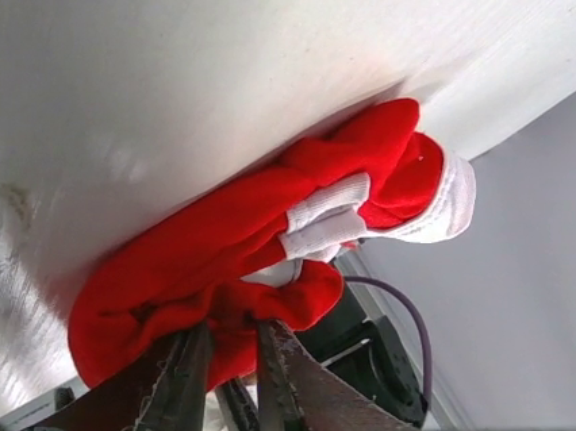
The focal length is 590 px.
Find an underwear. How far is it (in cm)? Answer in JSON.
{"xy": [221, 243], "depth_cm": 13.3}
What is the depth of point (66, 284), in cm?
14.4
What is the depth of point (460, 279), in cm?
71.8
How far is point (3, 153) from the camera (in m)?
0.073
